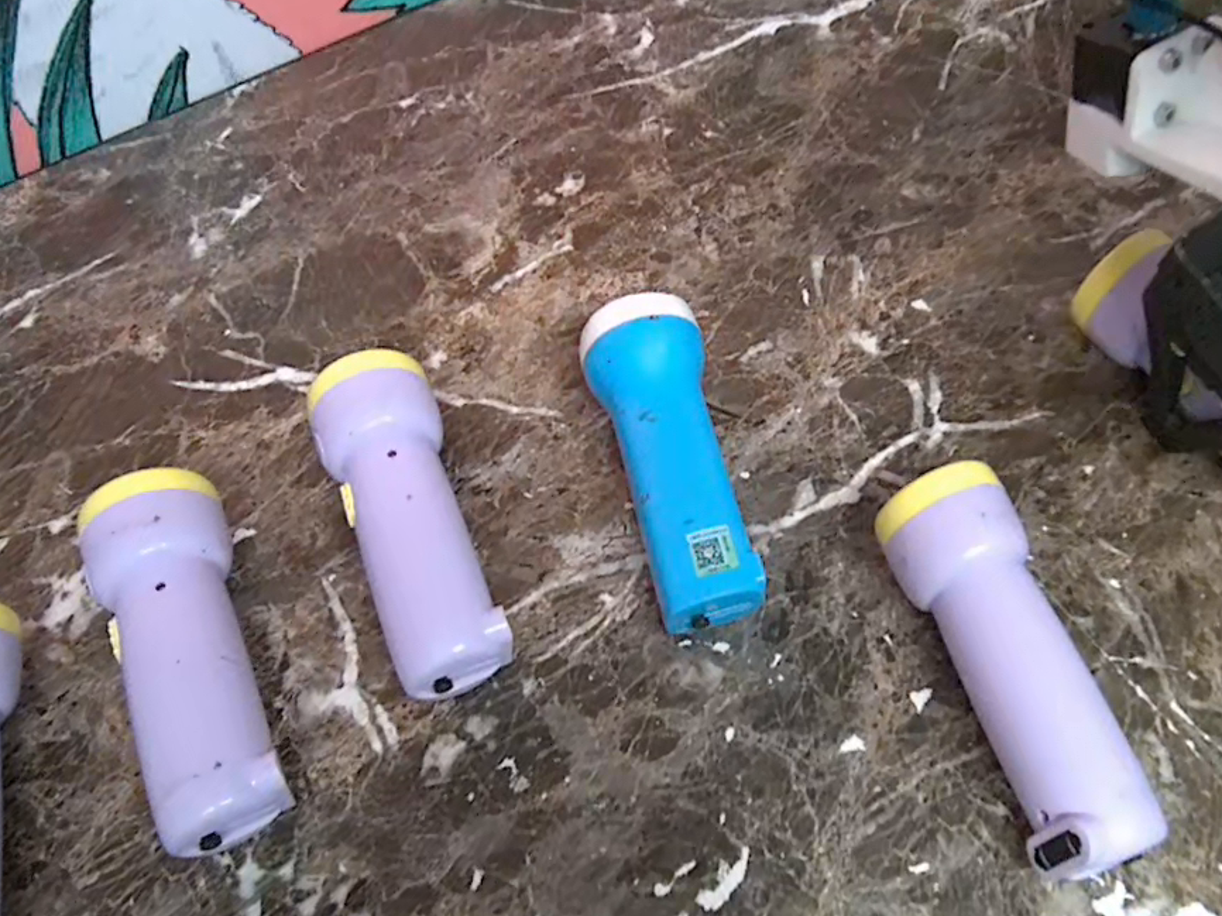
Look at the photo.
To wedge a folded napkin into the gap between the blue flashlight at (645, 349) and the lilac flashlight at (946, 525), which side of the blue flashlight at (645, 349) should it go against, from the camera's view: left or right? Right.
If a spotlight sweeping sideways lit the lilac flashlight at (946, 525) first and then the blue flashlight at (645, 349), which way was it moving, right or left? Left.
